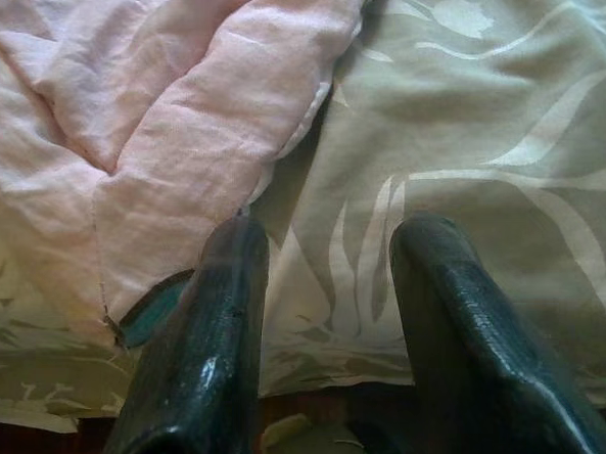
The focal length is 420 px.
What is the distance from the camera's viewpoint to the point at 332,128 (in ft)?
0.44

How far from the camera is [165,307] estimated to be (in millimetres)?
117

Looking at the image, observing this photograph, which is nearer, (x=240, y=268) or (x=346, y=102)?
(x=240, y=268)

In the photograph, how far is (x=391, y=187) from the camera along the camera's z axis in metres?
0.13

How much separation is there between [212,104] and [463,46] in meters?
0.09

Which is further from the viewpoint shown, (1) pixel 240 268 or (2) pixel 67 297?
(2) pixel 67 297

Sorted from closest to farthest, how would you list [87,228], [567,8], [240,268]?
[240,268], [87,228], [567,8]

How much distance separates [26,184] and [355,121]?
0.10 m

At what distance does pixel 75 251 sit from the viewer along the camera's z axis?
11.0cm

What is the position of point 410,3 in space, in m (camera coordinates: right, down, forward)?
(0.040, -0.084, 0.154)

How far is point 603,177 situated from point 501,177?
3.0 centimetres

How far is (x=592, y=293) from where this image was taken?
122 mm

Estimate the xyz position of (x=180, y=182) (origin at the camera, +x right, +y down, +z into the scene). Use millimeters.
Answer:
(-34, -12, 113)

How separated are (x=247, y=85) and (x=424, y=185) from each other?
6.3cm

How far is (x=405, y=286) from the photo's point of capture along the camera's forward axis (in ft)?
0.34

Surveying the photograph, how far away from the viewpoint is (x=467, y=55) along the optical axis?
0.14m

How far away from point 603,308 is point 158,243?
0.13 m

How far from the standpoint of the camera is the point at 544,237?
12.4cm

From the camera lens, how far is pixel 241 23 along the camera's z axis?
12.5 cm

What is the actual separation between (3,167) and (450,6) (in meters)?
0.16

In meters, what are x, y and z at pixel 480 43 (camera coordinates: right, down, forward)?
(0.062, -0.065, 0.144)

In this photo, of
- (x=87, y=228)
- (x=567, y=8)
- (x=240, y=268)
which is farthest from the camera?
(x=567, y=8)

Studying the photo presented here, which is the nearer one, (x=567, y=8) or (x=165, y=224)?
(x=165, y=224)
